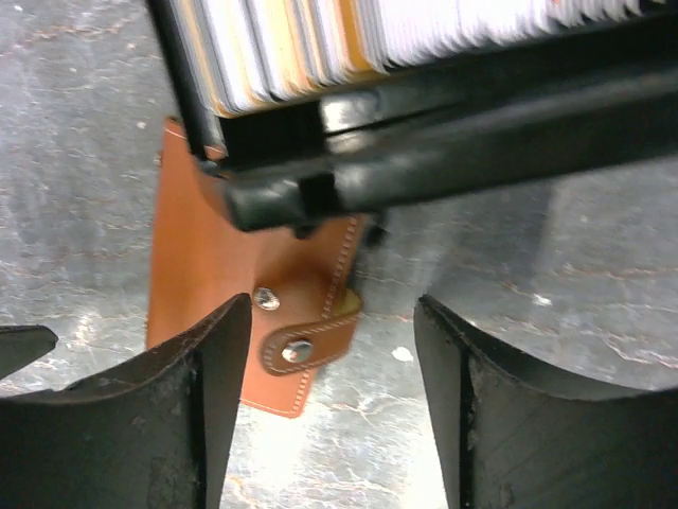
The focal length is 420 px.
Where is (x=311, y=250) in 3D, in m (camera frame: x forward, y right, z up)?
(0.145, -0.009, 0.002)

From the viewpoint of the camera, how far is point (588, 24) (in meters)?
0.076

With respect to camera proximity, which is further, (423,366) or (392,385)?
(392,385)

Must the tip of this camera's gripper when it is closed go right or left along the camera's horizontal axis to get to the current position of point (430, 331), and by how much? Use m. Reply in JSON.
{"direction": "right", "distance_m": 0.031}

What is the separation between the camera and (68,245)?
0.195 metres

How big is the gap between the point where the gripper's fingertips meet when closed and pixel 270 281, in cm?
2.4

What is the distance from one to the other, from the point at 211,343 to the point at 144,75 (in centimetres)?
10.9

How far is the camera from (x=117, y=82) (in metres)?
0.157

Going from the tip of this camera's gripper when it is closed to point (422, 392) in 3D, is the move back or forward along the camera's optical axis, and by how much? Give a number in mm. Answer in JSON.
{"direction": "forward", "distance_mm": 19}

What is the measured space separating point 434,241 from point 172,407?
99 mm

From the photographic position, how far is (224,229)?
0.150 m

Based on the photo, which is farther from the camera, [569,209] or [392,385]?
[392,385]

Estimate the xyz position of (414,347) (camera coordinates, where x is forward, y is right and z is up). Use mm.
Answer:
(162, 30, -36)

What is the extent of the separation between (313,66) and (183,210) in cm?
8.4

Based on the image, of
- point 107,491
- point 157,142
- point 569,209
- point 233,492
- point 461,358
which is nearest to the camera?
point 107,491

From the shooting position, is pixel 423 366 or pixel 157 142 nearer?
pixel 423 366

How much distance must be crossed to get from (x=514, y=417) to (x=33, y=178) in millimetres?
213

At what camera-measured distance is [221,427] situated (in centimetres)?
11.1

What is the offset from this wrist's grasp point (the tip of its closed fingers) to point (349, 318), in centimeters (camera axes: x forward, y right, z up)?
(0.7, 0.7, -0.6)

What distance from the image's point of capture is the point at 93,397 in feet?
0.213

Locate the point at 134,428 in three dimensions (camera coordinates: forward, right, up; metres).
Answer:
(0.064, -0.032, -0.027)

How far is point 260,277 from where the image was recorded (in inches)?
5.98

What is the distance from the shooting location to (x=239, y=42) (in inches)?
3.66

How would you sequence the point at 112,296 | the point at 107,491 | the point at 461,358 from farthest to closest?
the point at 112,296
the point at 461,358
the point at 107,491

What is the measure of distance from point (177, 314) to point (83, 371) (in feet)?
0.311

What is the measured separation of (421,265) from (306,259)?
0.041 m

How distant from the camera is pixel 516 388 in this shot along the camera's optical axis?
6.9cm
